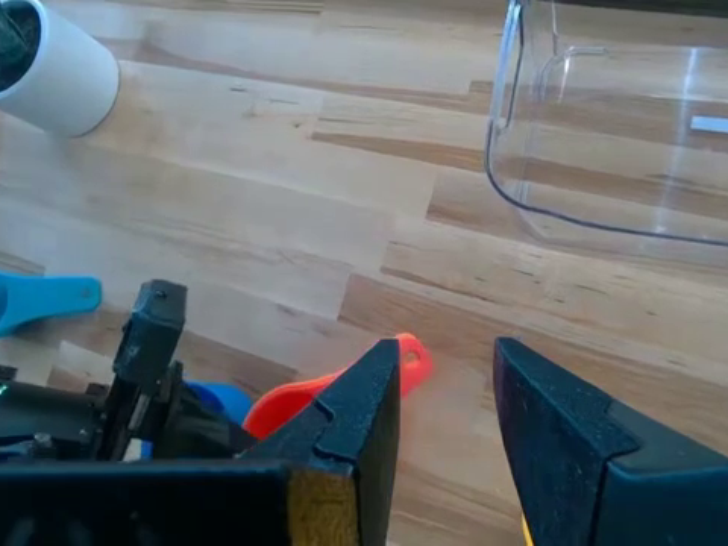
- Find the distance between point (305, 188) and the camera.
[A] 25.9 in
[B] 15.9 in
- B
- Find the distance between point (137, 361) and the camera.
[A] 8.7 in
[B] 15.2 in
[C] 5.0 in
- A
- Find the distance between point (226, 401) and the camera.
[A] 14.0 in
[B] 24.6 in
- A
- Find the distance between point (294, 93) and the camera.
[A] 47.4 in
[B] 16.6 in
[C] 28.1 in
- B
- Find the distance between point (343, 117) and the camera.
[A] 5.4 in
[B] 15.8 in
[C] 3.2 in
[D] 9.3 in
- B
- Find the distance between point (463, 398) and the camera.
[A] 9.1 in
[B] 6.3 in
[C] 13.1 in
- C
